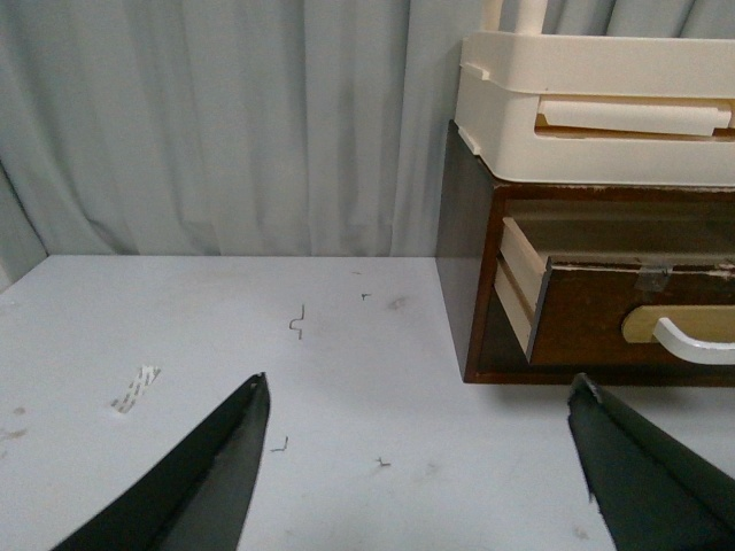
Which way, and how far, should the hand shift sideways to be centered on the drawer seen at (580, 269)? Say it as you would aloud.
twelve centimetres right
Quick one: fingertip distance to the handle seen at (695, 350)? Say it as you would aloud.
twenty-five centimetres
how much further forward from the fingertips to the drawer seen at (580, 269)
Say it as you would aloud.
sixteen centimetres
